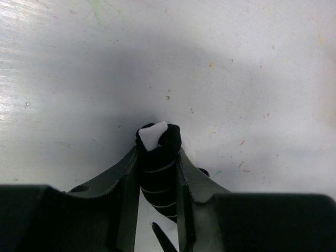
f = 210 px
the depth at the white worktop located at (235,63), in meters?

0.172 m.

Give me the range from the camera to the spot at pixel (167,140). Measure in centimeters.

13.8 cm.

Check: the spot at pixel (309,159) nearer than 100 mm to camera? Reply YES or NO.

NO.

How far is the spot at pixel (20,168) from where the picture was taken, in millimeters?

123 mm.

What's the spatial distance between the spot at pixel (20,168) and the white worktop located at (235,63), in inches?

6.8 in.

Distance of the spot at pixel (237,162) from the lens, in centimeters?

21.9 cm.

